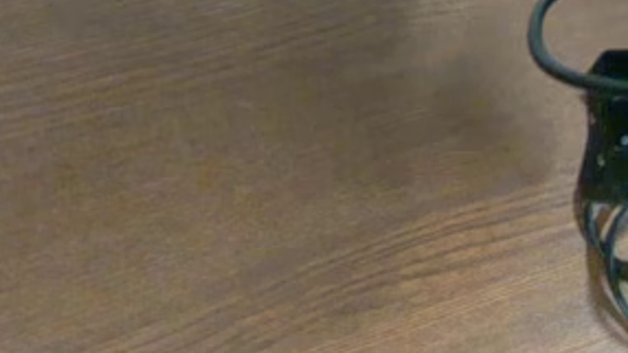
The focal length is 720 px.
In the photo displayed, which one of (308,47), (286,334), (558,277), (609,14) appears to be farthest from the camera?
(609,14)

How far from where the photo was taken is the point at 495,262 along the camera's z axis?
446 millimetres

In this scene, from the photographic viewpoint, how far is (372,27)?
48.8 centimetres

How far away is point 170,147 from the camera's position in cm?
44.8

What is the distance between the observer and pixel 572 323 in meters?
0.439

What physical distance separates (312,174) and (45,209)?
163mm

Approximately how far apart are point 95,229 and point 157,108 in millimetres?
85

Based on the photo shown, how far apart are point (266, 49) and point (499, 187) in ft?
0.580

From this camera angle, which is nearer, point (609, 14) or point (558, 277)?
point (558, 277)

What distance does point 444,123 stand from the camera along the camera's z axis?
1.547 feet

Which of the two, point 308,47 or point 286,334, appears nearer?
point 286,334

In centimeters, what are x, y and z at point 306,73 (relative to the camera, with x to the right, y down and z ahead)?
(-0.5, -6.7, 47.3)

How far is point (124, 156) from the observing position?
0.443 meters

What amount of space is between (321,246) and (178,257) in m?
0.086

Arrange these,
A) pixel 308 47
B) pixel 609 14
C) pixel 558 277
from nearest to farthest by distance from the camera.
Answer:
1. pixel 558 277
2. pixel 308 47
3. pixel 609 14

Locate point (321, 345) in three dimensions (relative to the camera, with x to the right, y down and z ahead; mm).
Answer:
(5, 101, 420)

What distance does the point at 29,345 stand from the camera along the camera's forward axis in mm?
404

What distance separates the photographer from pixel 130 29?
0.470 m

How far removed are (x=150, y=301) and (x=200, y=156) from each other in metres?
0.094

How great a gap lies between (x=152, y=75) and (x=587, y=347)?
32.4 cm

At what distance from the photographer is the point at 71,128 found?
1.463ft

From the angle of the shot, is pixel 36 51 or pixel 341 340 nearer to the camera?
pixel 341 340

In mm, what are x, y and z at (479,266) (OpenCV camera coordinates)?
(105, 57, 444)
